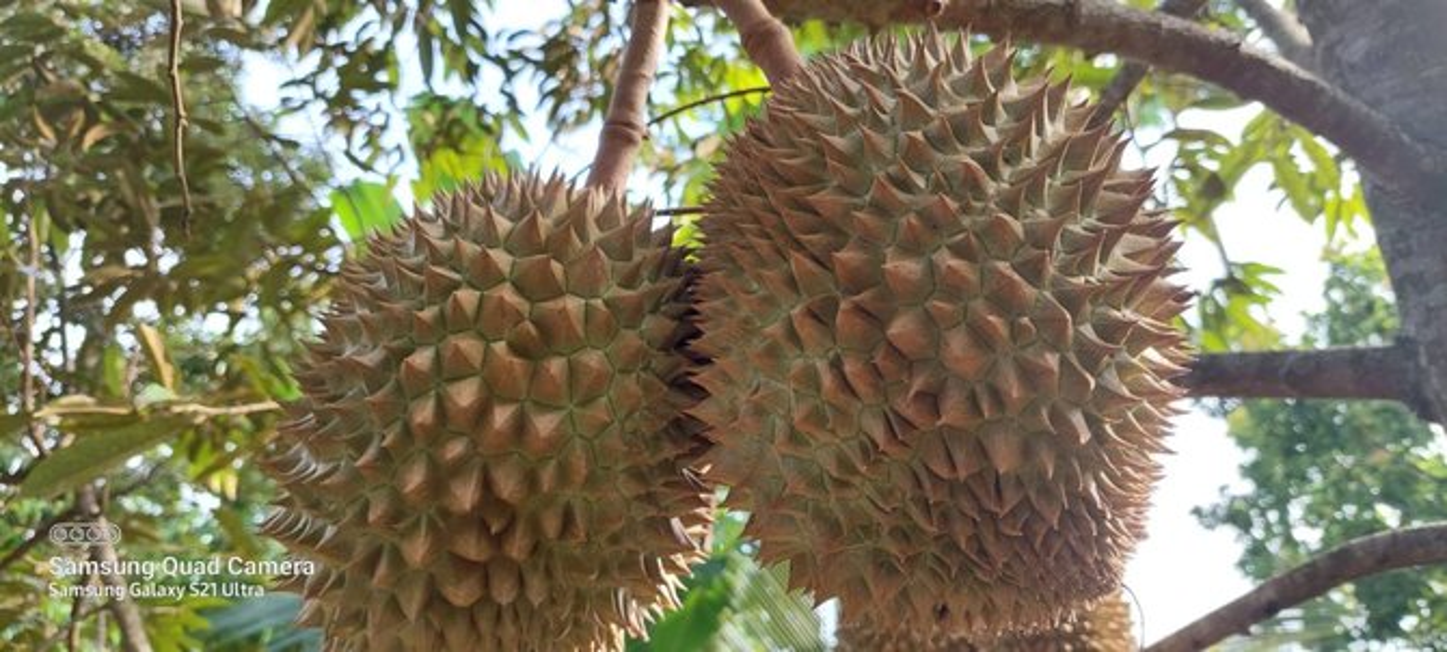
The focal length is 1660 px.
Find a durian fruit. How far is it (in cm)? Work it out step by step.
Pixel: (938, 340)
Opposite edges: (886, 42), (981, 633)
Apparent size = √((981 - 886)² + (633 - 42)²) = 599 px
True size ≈ 25.3 cm
Distance = focal length · true size / apparent size = 1660 · 25.3 / 599 = 70.1 cm
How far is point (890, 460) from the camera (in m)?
0.684
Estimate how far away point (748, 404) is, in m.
0.694
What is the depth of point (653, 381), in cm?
72.3
